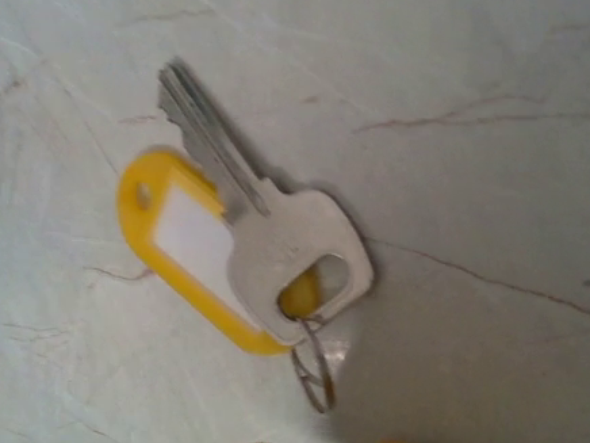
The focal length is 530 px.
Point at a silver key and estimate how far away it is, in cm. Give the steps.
Location: (283, 232)
Opposite edges: (160, 72), (333, 315)
Span in the image = √((333 − 160)² + (315 − 72)²) = 298 px
Real span ≈ 5.3 cm
Distance from the camera = focal length × real span / span in the image = 530 × 5.3 / 298 = 9.4 cm
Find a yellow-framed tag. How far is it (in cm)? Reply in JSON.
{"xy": [168, 207], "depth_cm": 10.3}
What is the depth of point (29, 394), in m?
0.165
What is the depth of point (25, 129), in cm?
12.4
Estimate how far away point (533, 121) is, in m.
0.065
